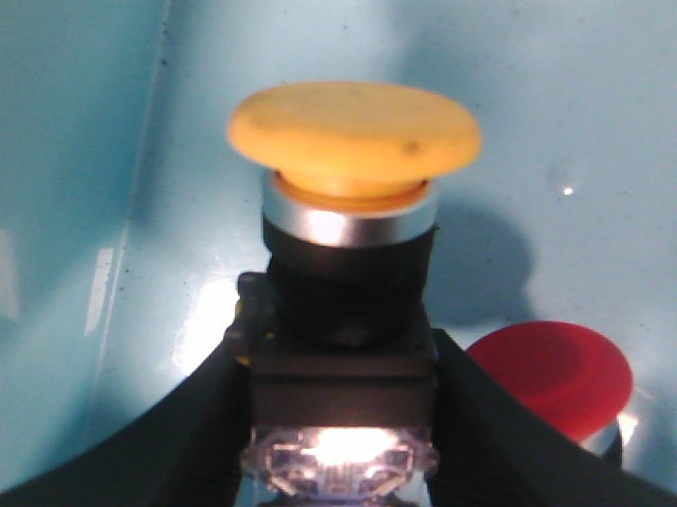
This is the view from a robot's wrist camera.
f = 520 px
red button visible:
Y.
length estimate for the yellow button at 353,127:
3.7 cm.
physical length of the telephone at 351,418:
Not in view.
